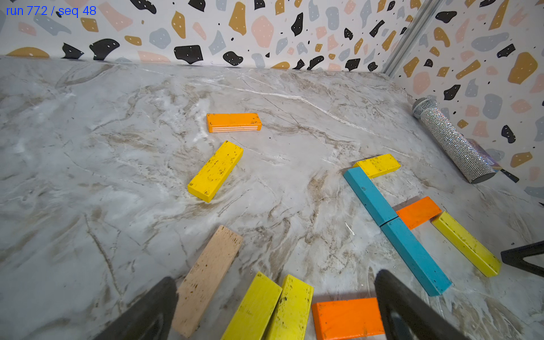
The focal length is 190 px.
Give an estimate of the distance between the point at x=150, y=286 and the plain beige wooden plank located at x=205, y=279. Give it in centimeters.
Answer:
5.1 cm.
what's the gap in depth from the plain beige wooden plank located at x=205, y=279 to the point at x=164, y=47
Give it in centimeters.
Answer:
21.4 cm.
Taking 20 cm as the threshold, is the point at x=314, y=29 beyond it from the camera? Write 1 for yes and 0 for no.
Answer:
1
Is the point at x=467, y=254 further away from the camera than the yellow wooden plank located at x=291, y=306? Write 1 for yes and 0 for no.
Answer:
1
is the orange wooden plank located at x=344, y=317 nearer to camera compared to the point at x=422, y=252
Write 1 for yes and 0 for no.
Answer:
1
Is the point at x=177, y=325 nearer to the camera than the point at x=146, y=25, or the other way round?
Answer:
The point at x=177, y=325.
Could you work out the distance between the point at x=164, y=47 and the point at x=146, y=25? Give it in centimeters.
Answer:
4.0 cm.
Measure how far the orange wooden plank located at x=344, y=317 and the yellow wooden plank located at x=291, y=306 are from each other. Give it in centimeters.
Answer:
5.5 cm.
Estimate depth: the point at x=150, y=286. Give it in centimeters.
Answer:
17.5 cm.
